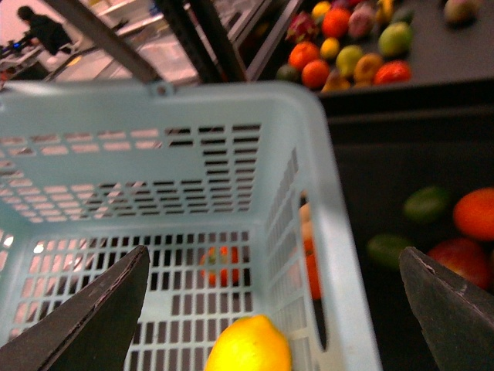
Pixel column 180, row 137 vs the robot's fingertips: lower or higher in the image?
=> Higher
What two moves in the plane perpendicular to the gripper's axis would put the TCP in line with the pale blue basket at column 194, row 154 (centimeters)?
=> 5.9 cm left, 5.0 cm down
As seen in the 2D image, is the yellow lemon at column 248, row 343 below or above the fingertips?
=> Below
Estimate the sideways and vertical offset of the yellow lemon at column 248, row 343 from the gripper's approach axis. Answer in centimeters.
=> 0.6 cm left, 17.4 cm down
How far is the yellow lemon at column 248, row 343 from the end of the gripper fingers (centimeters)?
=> Around 19.4 cm
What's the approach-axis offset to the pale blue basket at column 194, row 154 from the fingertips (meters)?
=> Around 0.196 m
